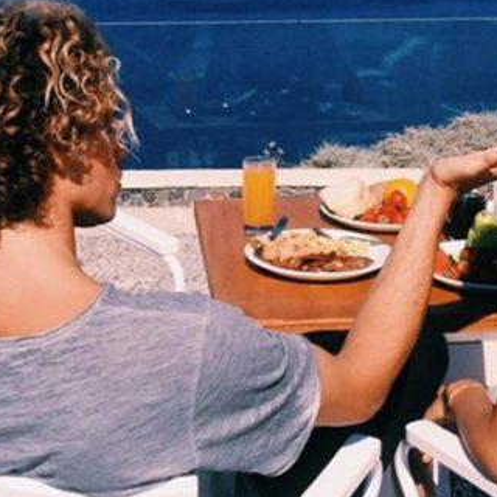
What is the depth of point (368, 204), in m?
2.541
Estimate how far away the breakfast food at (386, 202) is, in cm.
256.8
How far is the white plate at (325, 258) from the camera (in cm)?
220.1
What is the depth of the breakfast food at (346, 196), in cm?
253.7
